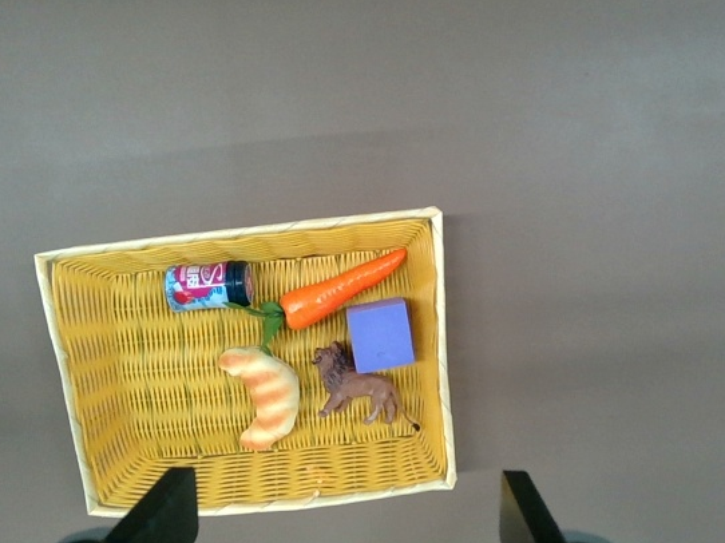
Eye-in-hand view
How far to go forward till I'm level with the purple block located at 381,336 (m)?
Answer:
The purple block located at 381,336 is 0.349 metres ahead.
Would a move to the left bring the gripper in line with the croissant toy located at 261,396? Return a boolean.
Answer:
True
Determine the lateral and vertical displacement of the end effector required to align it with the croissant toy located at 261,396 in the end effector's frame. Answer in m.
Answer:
The alignment correction needed for the croissant toy located at 261,396 in the gripper frame is 0.119 metres to the left and 0.091 metres down.
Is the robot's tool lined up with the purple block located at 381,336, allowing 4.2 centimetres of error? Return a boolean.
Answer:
True
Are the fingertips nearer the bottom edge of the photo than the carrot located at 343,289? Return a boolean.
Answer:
True.
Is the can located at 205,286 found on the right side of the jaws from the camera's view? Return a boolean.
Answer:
False
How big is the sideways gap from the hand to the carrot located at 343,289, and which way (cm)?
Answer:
For the carrot located at 343,289: 3.2 centimetres to the left.
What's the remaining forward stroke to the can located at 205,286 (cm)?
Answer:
Roughly 35.3 centimetres ahead of the tips.
